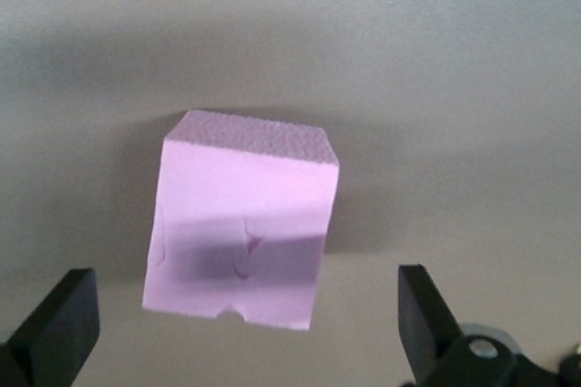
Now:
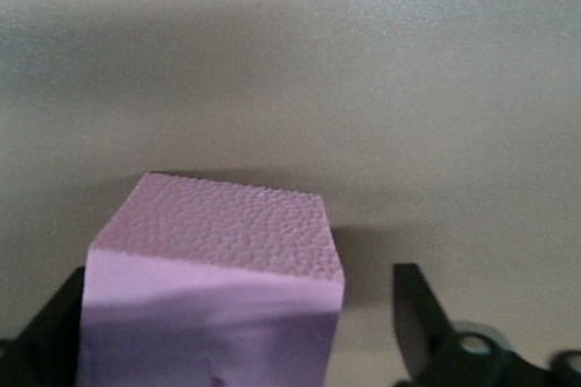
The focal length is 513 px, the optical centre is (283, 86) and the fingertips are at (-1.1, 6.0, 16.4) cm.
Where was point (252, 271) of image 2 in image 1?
[275, 157]
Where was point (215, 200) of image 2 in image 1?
[245, 125]
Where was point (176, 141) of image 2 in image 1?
[212, 86]
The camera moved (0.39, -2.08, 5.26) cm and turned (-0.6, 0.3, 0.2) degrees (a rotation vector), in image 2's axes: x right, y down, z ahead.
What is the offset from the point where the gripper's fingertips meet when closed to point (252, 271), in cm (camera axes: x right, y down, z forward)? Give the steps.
Match in image 1: (275, 157)
Lens distortion: small
With the camera's turn undone = (275, 157) rotated by (0.6, -0.3, -0.2) degrees = (273, 152)
Disparity in y = 152 - 271 = -119 px
Pixels from centre = 152 - 86 = 66 px
Depth = (focal length × move down - pixels from centre × move ahead) / disparity = (513 × (-2.08) - 66 × 5.26) / (-119) = (-1067.04 - 347.16) / (-119) = -1414.2 / (-119) = 11.9 cm
Right of the camera = (x - centre x) × depth / focal length = (252 - 283) × 11.9 / 513 = -0.7 cm
Down from the camera = (y - centre y) × depth / focal length = (271 - 86) × 11.9 / 513 = 4.3 cm
Offset = (right, down, depth) - fingertips = (-0.7, 4.3, 11.9) - (-1.1, 6.0, 16.4) = (0.4, -1.7, -4.5) cm
Between the fingers? no
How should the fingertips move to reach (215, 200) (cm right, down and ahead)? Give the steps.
Match in image 1: (245, 125)
Lens distortion: small
With the camera's turn undone = (245, 125) rotated by (0.6, -0.3, -0.2) degrees = (242, 120)
Disparity in y = 120 - 200 = -80 px
Pixels from centre = 120 - 86 = 34 px
Depth = (focal length × move down - pixels from centre × move ahead) / disparity = (513 × (-2.08) - 34 × 5.26) / (-80) = (-1067.04 - 178.84) / (-80) = -1245.88 / (-80) = 15.6 cm
Right of the camera = (x - centre x) × depth / focal length = (215 - 283) × 15.6 / 513 = -2.1 cm
Down from the camera = (y - centre y) × depth / focal length = (200 - 86) × 15.6 / 513 = 3.5 cm
Offset = (right, down, depth) - fingertips = (-2.1, 3.5, 15.6) - (-1.1, 6.0, 16.4) = (-1.0, -2.5, -0.8) cm
Between the fingers? no
